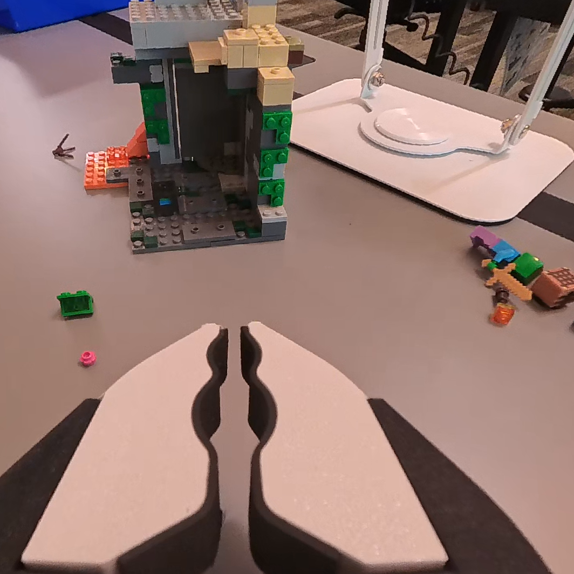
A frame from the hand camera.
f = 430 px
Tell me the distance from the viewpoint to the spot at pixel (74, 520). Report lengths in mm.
61

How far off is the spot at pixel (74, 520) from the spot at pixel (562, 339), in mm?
255

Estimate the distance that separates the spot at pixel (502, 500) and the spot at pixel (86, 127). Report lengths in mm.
405

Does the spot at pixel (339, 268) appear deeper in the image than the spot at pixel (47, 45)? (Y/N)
N

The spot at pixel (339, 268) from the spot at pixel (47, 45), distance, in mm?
497

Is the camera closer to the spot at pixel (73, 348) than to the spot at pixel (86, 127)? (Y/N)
Y

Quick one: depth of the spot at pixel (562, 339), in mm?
245

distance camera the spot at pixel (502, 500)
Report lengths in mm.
171

